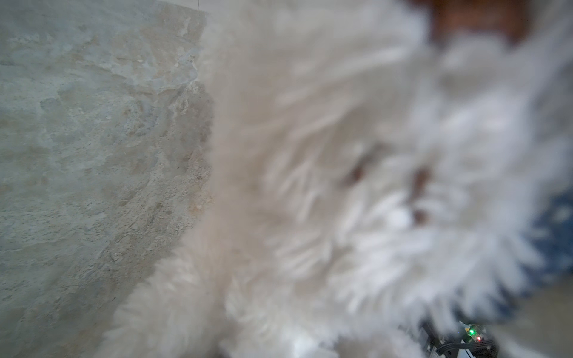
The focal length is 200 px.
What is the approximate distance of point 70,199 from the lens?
0.662 ft

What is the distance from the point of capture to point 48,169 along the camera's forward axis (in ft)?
0.67

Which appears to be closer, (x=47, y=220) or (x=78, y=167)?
(x=47, y=220)

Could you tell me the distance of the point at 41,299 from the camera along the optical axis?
0.537 feet

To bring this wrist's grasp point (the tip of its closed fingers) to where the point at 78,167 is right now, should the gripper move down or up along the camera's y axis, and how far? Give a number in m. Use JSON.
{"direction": "up", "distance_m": 0.075}

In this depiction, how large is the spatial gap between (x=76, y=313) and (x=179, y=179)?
5.94 inches

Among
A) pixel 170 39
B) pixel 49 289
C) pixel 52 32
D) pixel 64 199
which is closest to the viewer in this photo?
pixel 49 289

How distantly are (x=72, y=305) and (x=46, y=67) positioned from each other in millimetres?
272

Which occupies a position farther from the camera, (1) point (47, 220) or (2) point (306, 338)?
(1) point (47, 220)

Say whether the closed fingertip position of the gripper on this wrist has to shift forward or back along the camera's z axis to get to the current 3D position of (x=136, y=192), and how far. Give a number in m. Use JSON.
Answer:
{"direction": "forward", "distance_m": 0.137}

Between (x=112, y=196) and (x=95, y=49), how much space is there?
0.23m

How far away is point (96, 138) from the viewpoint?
238mm

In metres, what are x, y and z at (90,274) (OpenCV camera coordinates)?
(-0.172, 0.072, 0.184)

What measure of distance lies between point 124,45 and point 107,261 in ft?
1.04

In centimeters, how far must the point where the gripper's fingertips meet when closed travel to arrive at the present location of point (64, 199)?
24.0

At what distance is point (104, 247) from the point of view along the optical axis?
19.7 cm

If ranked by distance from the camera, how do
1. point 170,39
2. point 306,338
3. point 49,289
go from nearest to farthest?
point 306,338
point 49,289
point 170,39

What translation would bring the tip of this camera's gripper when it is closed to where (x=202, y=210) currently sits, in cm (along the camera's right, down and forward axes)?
(-9.3, -2.7, 16.1)

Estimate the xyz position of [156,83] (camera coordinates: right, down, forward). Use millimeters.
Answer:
(-187, -156, 311)

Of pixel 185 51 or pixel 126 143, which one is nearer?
pixel 126 143

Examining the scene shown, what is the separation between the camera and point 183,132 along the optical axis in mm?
295

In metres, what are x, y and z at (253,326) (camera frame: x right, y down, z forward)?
(-0.007, 0.040, 0.063)

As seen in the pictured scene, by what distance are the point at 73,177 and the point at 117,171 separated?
0.04 metres

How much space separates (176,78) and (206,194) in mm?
206

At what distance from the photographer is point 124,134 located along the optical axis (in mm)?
255

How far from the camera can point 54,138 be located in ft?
0.72

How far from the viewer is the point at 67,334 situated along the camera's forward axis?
0.532 feet
